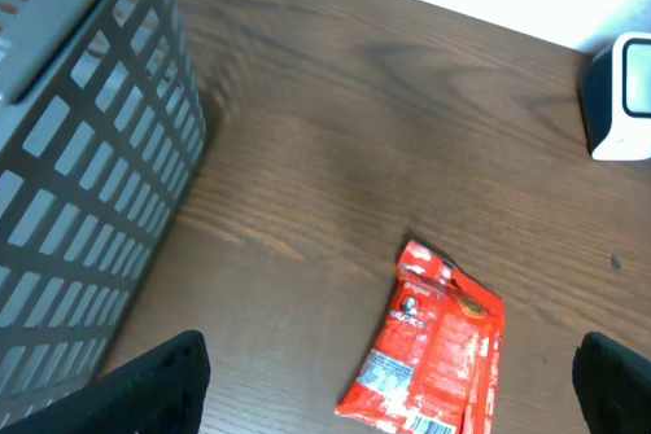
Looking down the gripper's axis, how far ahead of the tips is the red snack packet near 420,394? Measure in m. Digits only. 0.182
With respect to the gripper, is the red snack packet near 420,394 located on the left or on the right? right
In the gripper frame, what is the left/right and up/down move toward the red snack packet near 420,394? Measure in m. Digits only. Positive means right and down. 0.028, 0.232
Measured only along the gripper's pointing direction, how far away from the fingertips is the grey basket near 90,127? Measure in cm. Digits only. 13.3
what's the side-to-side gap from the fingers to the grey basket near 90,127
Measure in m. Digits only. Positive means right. -0.148
